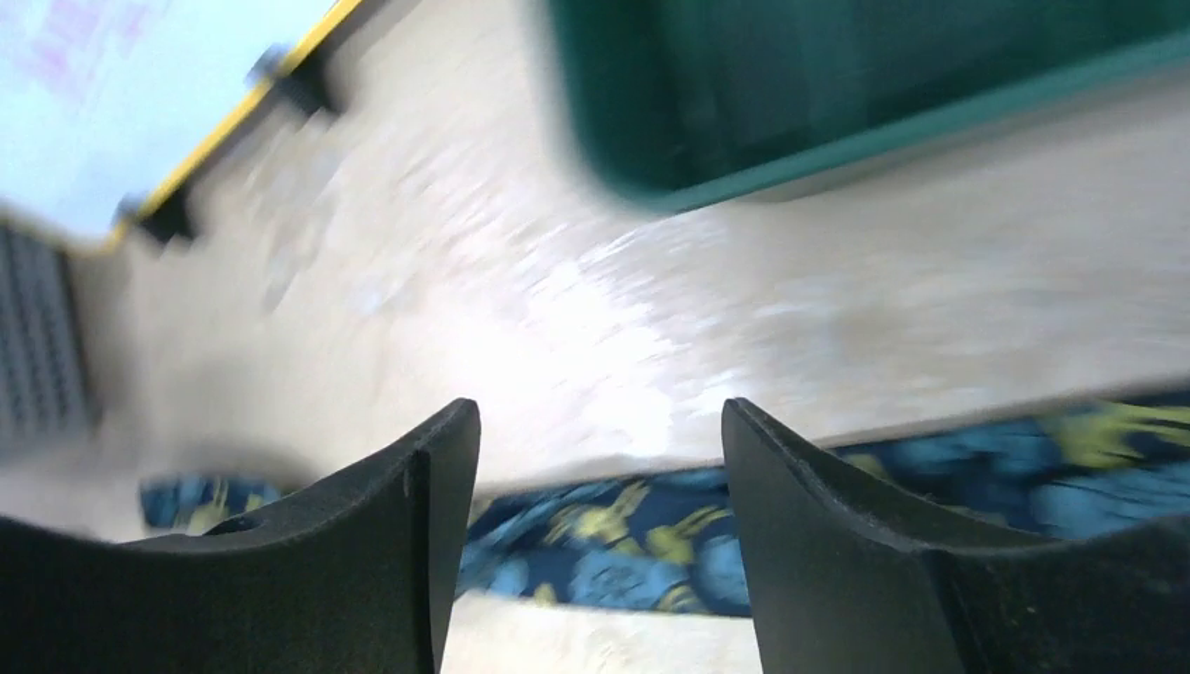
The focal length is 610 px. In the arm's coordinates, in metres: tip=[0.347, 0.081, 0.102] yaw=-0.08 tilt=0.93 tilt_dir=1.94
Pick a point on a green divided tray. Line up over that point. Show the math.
Green divided tray: at (737, 94)
Spot straight below the gripper: (724, 369)
Offset right in the picture ~ 0.004 m
Offset up in the picture ~ 0.098 m
Picture right, in the arm's axes = (cos(yaw), sin(yaw)) = (cos(-0.08), sin(-0.08)) = (0.997, -0.080)
Picture up, in the arm's axes = (-sin(yaw), cos(yaw)) = (0.080, 0.997)
Move = offset right * picture right + offset up * picture up = 0.004 * (0.997, -0.080) + 0.098 * (0.080, 0.997) = (0.012, 0.097) m
New position = tip + move = (0.347, 0.081) + (0.012, 0.097) = (0.359, 0.178) m
Distance to move = sqrt(0.012**2 + 0.097**2) = 0.098 m
Already lined up (within 0.02 m)? 0.098 >= 0.02, so no
